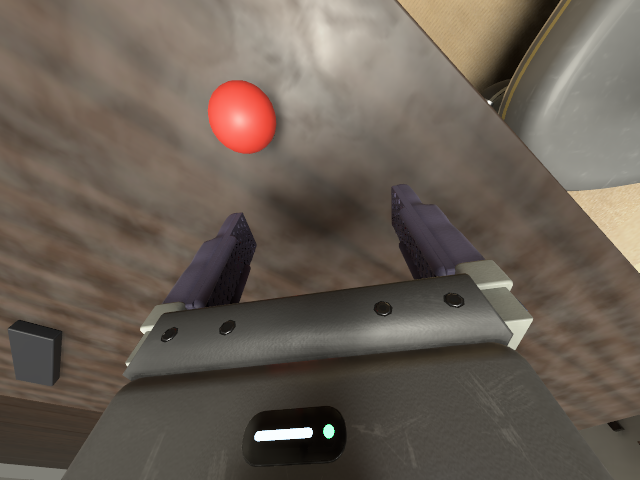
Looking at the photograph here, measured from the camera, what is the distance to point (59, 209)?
0.706ft

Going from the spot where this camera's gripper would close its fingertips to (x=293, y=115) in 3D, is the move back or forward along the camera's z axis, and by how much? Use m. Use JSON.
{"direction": "forward", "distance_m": 0.020}

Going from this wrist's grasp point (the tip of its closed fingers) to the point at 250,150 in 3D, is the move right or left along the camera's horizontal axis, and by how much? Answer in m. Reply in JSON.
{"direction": "left", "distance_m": 0.046}

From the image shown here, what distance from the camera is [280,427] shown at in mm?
42

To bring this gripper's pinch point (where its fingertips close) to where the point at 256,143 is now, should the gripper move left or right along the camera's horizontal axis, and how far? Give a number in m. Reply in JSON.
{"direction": "left", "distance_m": 0.041}

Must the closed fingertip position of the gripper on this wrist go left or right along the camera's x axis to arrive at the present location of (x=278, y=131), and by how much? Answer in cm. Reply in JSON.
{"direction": "left", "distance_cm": 3.1}

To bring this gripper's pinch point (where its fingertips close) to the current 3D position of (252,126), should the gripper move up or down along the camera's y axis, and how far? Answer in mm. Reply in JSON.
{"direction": "up", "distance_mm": 55}

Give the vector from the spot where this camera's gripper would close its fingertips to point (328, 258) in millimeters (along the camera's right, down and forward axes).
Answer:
(10, 35, 102)

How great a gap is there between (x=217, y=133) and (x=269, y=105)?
3.8 centimetres

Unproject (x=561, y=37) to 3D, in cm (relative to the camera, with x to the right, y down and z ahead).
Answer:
(33.7, -28.2, 32.0)

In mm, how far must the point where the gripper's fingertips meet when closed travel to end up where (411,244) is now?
62

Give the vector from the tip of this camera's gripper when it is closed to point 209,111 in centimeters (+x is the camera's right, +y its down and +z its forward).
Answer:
(-6.7, -6.5, -1.1)

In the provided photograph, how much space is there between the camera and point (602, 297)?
0.30 metres

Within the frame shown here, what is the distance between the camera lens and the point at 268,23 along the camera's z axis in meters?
0.14

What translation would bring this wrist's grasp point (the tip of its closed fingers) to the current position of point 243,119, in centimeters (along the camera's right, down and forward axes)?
(-4.5, -5.7, -1.6)

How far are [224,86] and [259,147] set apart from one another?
0.04 meters

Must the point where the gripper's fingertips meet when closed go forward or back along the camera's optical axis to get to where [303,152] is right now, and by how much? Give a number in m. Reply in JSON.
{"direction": "forward", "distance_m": 0.036}

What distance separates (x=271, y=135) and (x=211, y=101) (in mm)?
39

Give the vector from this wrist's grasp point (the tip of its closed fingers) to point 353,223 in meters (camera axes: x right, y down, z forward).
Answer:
(0.034, -0.002, 0.076)

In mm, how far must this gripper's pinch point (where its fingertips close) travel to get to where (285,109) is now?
87
